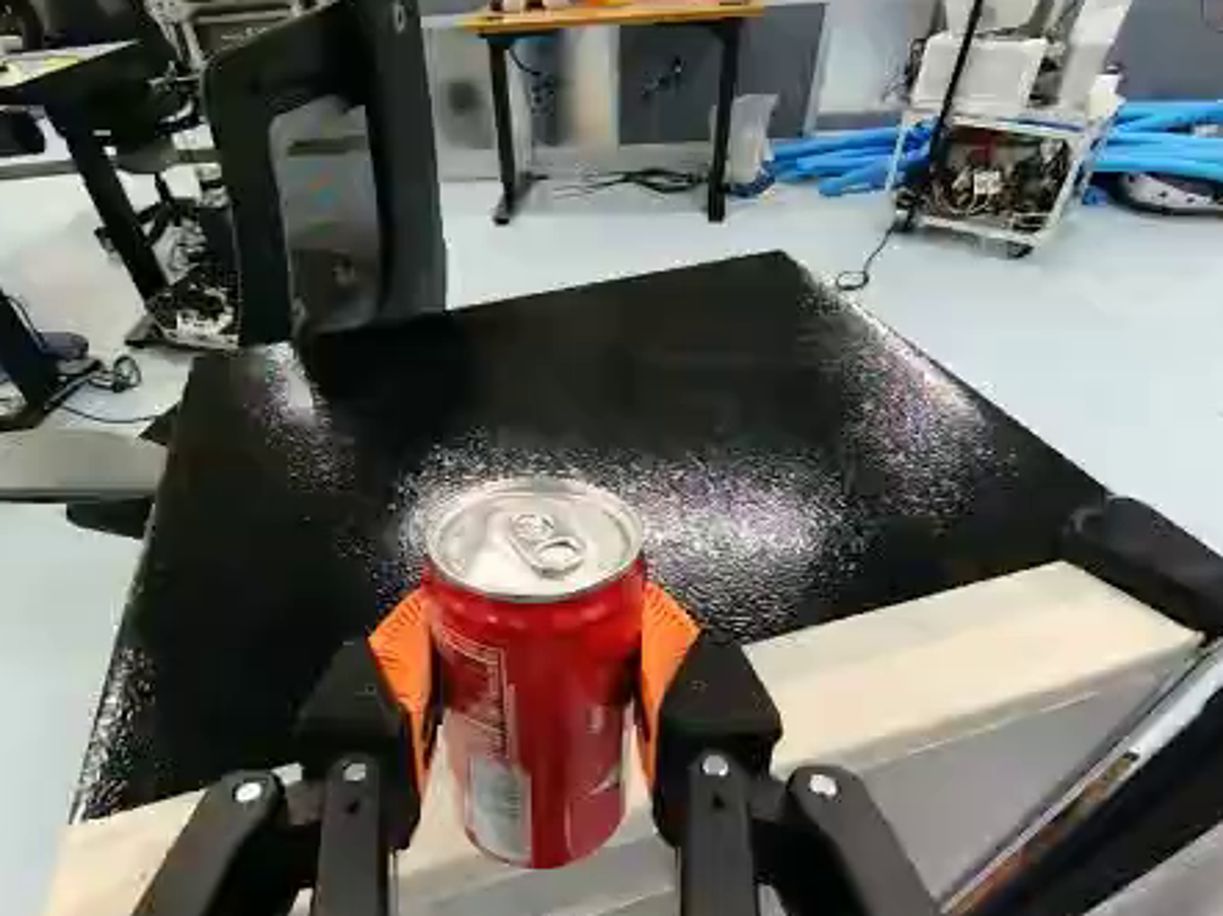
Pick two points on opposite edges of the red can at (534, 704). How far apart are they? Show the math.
Real span ~ 11.5 cm
Edges: (534, 480), (534, 864)
Span in pixels = 864 - 480 = 384 px
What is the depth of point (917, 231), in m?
2.465
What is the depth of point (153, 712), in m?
0.266
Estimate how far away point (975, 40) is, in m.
2.042
